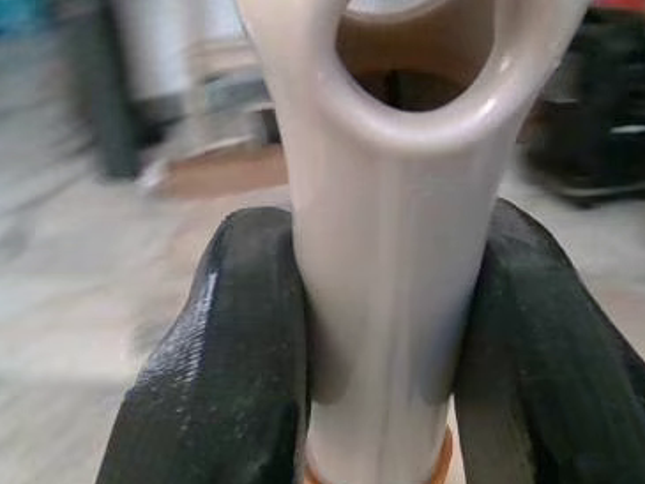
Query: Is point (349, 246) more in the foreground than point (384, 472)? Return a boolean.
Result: true
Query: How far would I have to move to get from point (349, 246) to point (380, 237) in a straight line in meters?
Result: 0.004 metres
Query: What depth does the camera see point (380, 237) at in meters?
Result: 0.069 metres
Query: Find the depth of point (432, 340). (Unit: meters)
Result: 0.081 metres
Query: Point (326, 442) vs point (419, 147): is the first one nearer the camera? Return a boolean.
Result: false
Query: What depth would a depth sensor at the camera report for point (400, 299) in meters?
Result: 0.075 metres
